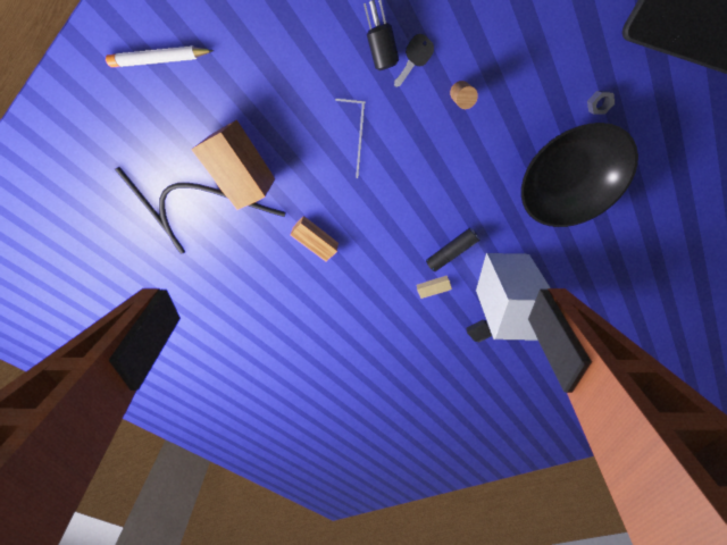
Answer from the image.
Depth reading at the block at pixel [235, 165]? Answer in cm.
34.7
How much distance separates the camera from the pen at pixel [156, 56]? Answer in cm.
32.5
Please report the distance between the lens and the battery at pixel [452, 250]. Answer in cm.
43.8
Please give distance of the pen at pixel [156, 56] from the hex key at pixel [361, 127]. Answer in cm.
20.3
